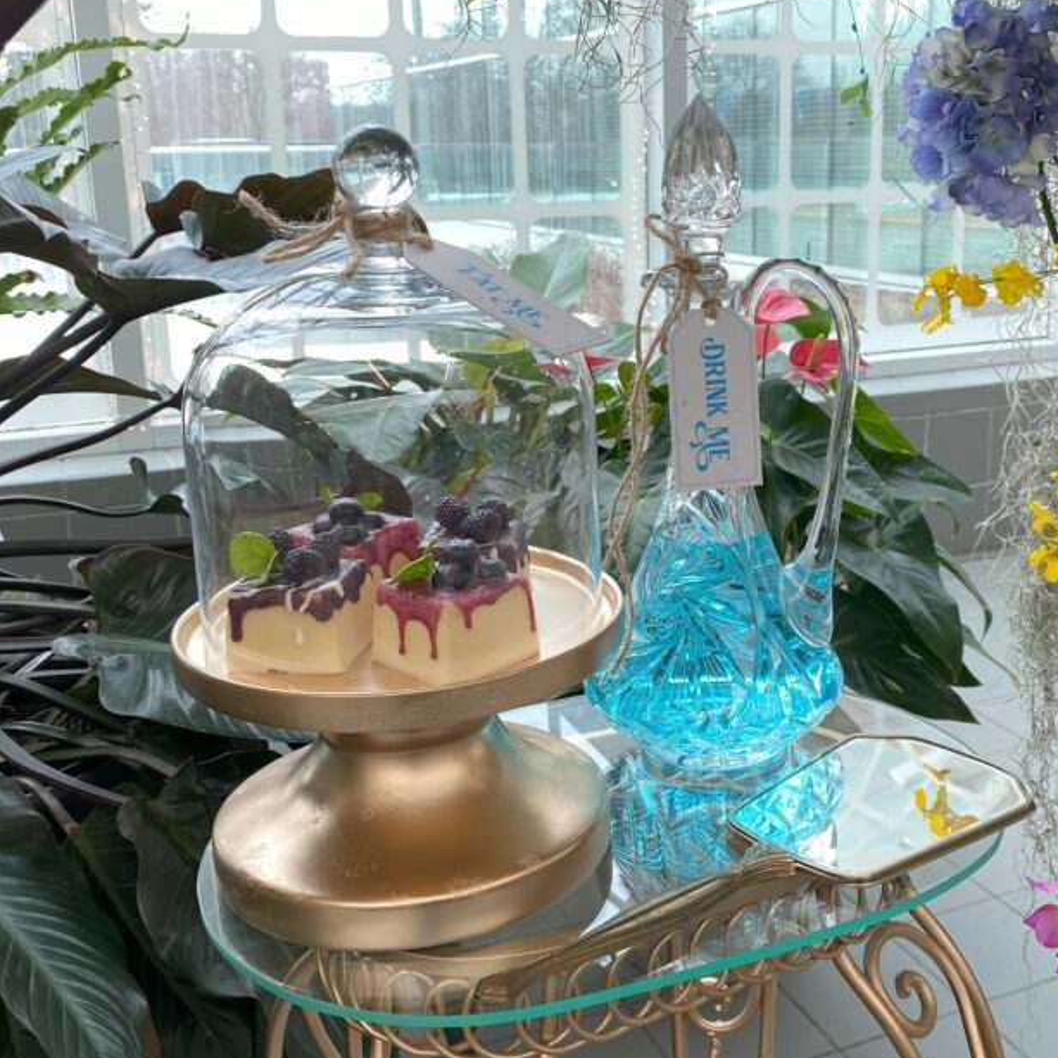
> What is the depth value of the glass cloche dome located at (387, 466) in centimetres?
86.7
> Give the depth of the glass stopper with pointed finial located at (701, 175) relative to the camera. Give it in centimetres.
79.4
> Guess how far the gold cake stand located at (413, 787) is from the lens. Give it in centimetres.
75.9
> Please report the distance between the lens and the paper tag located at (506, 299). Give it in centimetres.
76.6
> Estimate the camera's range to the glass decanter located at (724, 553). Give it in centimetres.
85.1
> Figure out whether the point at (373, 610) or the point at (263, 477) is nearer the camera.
point at (373, 610)
